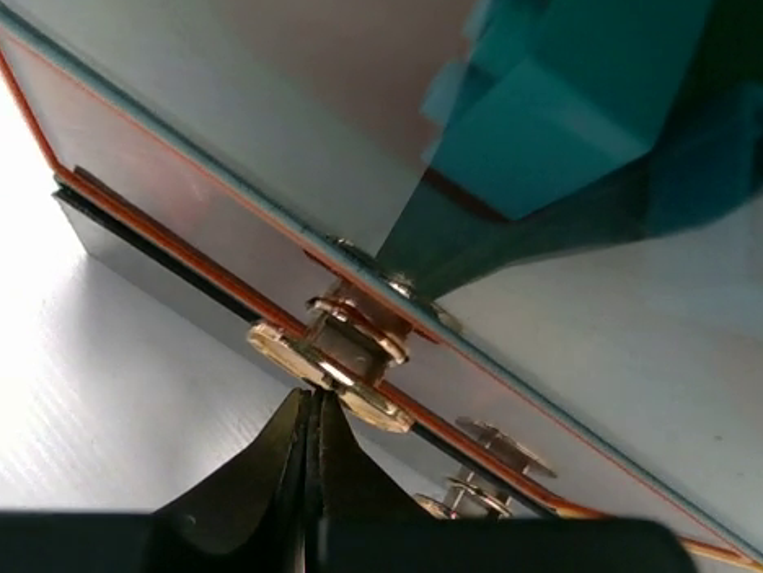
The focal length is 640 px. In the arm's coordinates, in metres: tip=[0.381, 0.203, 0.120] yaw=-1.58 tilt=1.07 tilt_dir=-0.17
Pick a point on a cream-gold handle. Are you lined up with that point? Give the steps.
Cream-gold handle: at (336, 371)
Where the gripper would land if lowered straight down: (249, 417)
Gap right in the picture ≈ 0.000 m
Gap up in the picture ≈ 0.006 m
Picture right, in the arm's axes = (cos(yaw), sin(yaw)) = (cos(-1.58), sin(-1.58)) = (-0.009, -1.000)
Picture up, in the arm's axes = (-sin(yaw), cos(yaw)) = (1.000, -0.009)
Move = gap right * picture right + gap up * picture up = 0.000 * (-0.009, -1.000) + 0.006 * (1.000, -0.009) = (0.006, 0.000) m
New position = tip + move = (0.381, 0.203) + (0.006, 0.000) = (0.387, 0.203) m
Length of the move = sqrt(0.006^2 + 0.000^2) = 0.006 m
Lined up (within 0.02 m)? 0.006 < 0.02, so yes
